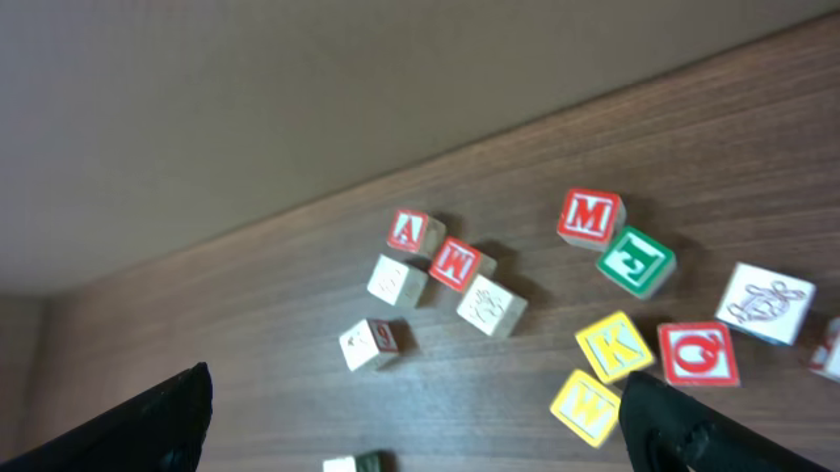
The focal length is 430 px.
Approach-axis distance from fingertips to the small pale wooden cube at pixel (491, 307), please.
15.7cm.

Gripper needs to go left or right to reach the small pale wooden cube at pixel (491, 307)?
Right.

Please estimate the fingertips' distance from the red-lettered block at pixel (696, 342).
18.3cm.

